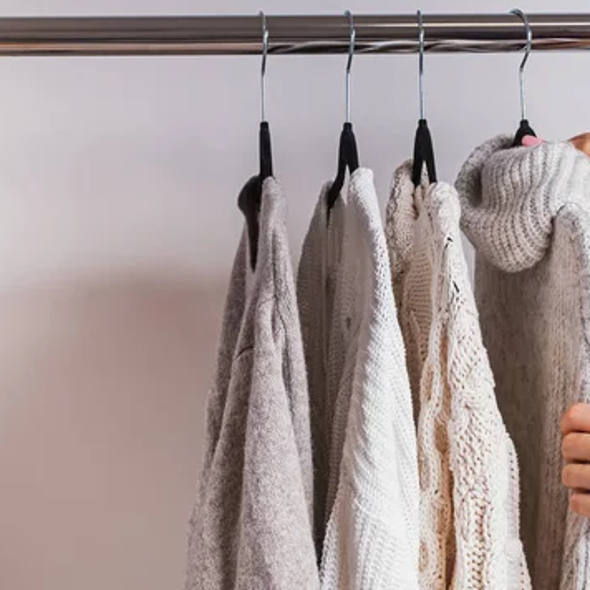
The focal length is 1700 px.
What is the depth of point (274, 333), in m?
0.934
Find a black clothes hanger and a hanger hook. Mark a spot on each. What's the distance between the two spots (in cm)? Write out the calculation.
Black clothes hanger: at (264, 166), depth ≈ 101.1 cm
Hanger hook: at (524, 58), depth ≈ 105.5 cm
Offset in the image plane ≈ 17.2 cm
Depth offset = 105.5 - 101.1 = 4.4 cm
Straight-line distance = √(offset in the image plane² + depth offset²) = √(17.2² + 4.4²) = 17.8 cm
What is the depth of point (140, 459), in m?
1.362
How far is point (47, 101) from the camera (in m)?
1.305
